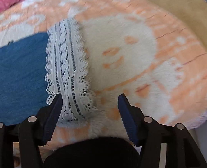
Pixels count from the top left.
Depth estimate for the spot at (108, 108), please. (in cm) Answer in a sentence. The range from the camera to the spot at (108, 108) is 14.9 cm.
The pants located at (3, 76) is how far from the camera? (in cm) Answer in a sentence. The distance from the camera to the pants located at (3, 76) is 17.3 cm.
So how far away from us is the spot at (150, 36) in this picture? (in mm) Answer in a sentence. The spot at (150, 36) has a depth from the camera of 203 mm.
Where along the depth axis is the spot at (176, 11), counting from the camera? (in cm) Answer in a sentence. The distance between the lens and the spot at (176, 11) is 27.0 cm.
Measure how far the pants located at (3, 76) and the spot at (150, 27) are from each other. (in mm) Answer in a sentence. A string stretched from the pants located at (3, 76) to the spot at (150, 27) would measure 329 mm.
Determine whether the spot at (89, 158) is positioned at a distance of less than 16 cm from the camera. yes
